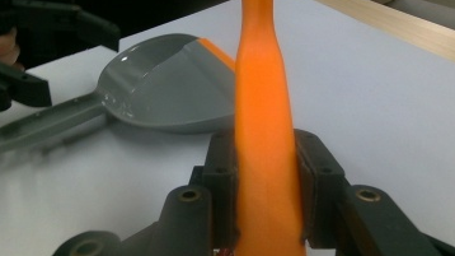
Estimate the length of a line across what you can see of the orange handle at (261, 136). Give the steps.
True size ≈ 1.9 cm
Opposite edges: (235, 139), (292, 134)
Size in pixels = √((292 - 235)² + (139 - 134)²) = 57 px
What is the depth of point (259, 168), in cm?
8.5
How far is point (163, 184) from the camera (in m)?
0.224
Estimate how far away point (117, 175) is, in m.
0.237
